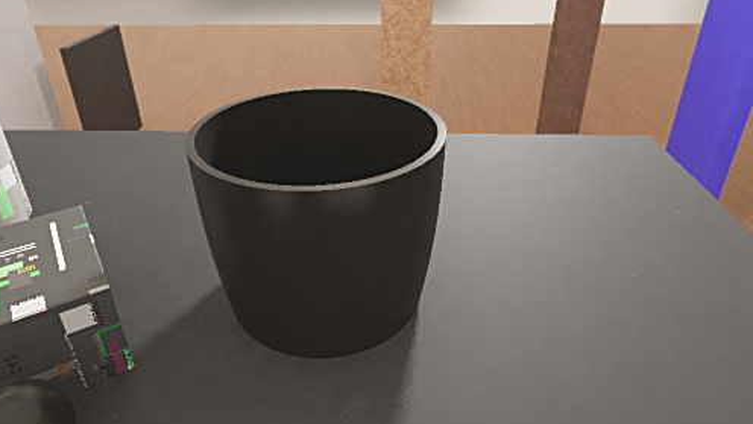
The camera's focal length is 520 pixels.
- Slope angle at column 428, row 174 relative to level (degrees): 89°
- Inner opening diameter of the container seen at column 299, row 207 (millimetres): 128 mm
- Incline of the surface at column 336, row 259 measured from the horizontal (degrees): 87°
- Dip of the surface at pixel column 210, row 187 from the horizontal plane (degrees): 89°
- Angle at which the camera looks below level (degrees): 32°
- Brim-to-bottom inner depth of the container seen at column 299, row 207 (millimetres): 106 mm
